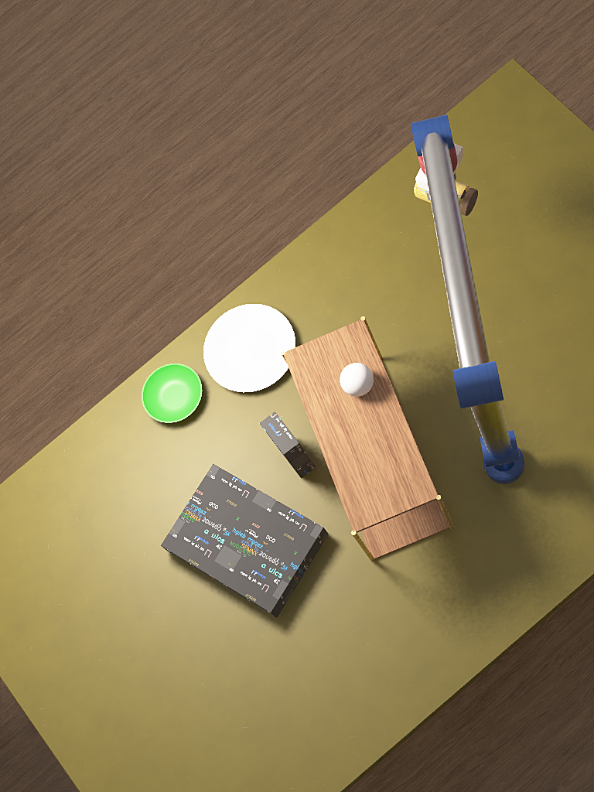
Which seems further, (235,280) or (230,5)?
(230,5)

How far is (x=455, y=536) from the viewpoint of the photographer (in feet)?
9.92

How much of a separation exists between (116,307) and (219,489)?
4.575 ft

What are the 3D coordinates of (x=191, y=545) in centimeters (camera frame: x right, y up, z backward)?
(-22.2, -31.4, -307.7)

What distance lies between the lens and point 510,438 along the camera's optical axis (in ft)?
9.57

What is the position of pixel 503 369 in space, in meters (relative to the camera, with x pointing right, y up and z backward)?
(0.441, 0.057, -3.122)

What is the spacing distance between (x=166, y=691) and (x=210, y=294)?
156.7 centimetres

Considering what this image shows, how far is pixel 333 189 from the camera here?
4.34 meters

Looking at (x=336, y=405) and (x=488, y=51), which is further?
(x=488, y=51)

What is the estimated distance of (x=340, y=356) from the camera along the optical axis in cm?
295.7

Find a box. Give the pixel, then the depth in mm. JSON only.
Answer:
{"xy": [288, 445], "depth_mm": 2981}

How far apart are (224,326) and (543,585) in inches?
35.84

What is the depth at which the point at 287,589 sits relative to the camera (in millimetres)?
3015

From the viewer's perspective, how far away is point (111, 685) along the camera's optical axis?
307.1 cm

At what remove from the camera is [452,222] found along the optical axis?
8.293ft

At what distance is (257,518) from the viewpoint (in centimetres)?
306.6

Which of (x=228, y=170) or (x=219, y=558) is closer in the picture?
(x=219, y=558)

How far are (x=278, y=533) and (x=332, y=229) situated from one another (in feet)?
2.38

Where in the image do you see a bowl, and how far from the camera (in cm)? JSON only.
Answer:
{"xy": [172, 393], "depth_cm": 326.3}
